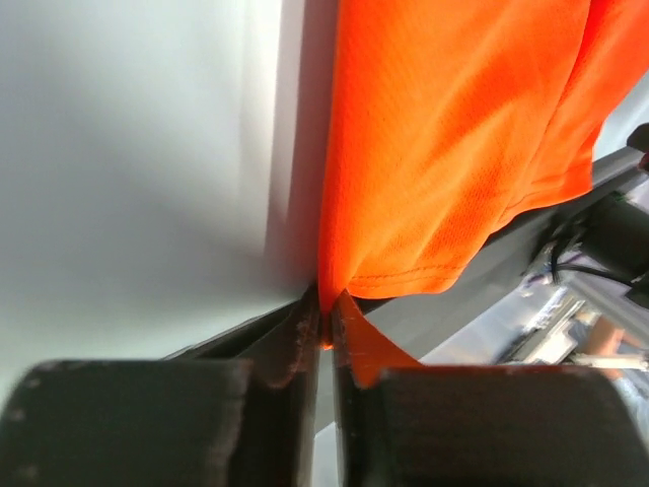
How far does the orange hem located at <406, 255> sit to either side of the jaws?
Something like 3.5cm right.

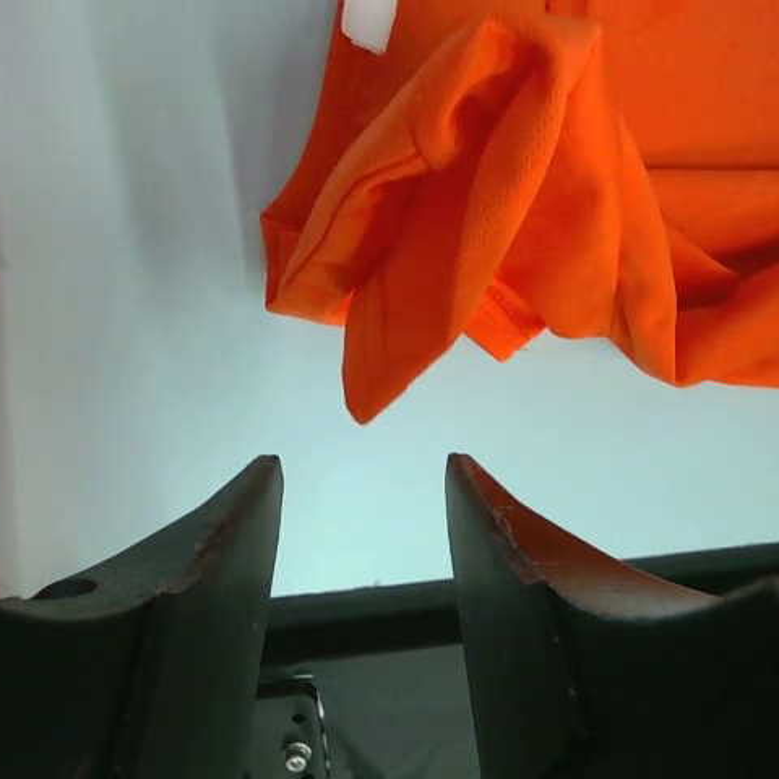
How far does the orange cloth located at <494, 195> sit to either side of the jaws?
Something like 2.8cm right.

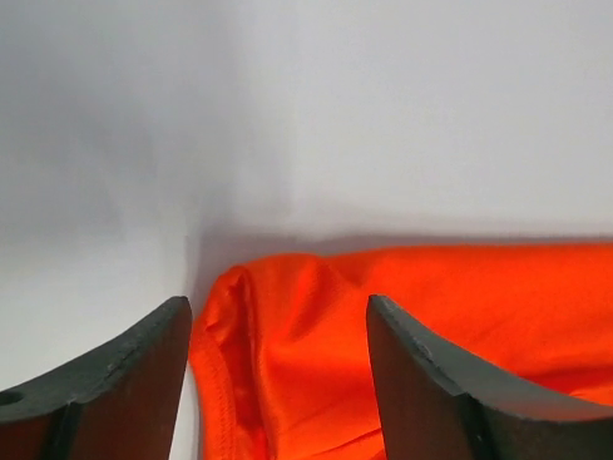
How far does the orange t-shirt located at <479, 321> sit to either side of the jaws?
Something like 10.4cm right.

